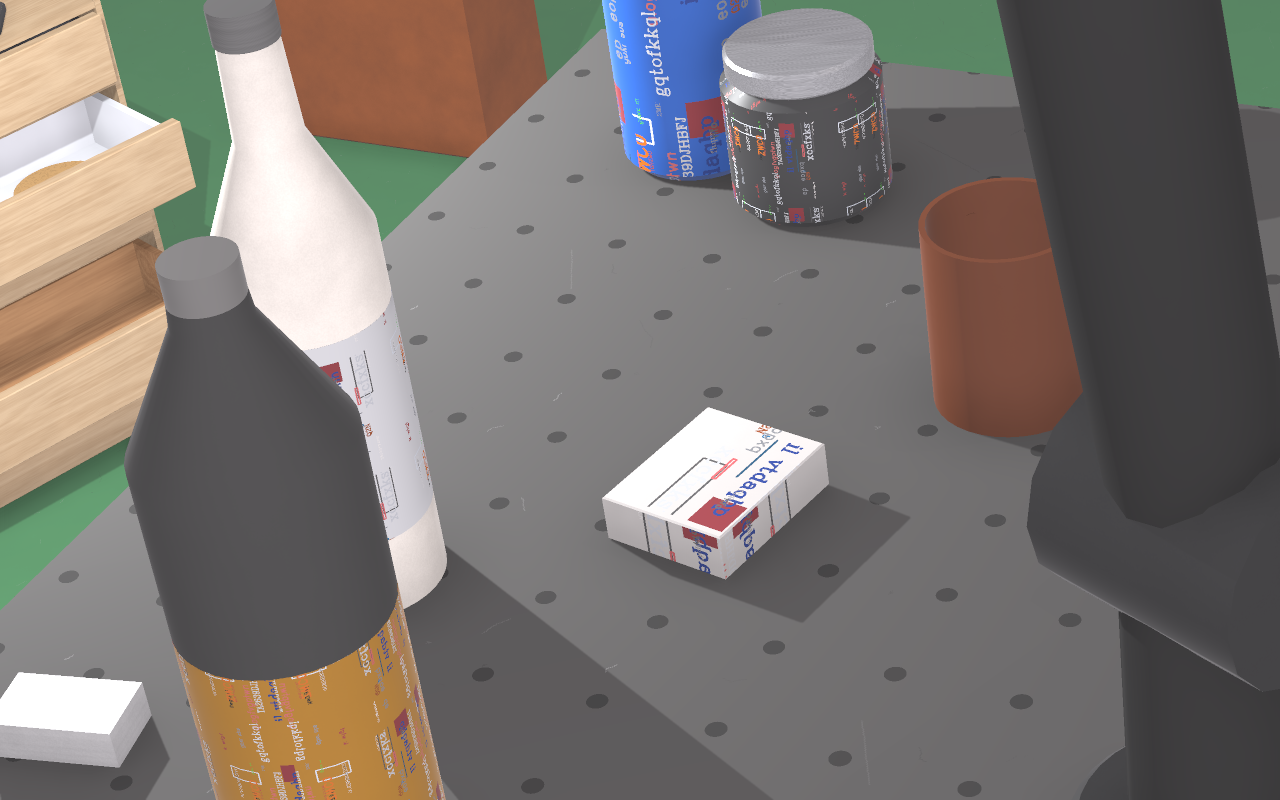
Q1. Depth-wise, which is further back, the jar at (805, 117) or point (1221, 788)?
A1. Measured from the camera, the farther of the jar at (805, 117) and point (1221, 788) is the jar at (805, 117).

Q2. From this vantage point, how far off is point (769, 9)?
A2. Seen from the camera, point (769, 9) lies at a depth of 11.3 feet.

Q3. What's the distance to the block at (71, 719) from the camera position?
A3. Seen from the camera, the block at (71, 719) lies at a depth of 4.3 feet.

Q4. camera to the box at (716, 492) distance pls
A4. Relative to the camera, the box at (716, 492) sits at a depth of 4.5 feet.

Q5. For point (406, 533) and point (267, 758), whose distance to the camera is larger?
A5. Comparing point (406, 533) with point (267, 758), the object at greater depth is point (406, 533).

